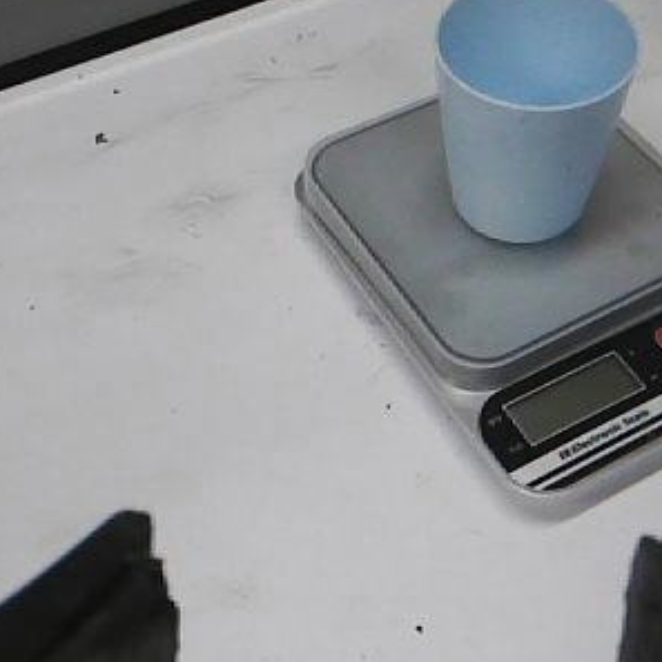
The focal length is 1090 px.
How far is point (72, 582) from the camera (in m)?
0.098
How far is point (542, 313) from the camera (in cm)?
43.0
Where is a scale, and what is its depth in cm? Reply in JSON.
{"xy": [598, 353], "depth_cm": 43.6}
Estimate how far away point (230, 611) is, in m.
0.392
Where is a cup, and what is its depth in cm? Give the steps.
Position in the image: (538, 54)
Opposite edges: (440, 110), (620, 110)
Apparent size = 620 - 440 = 180 px
Actual size ≈ 6.6 cm
Depth = focal length · actual size / apparent size = 1090 · 6.6 / 180 = 40.0 cm
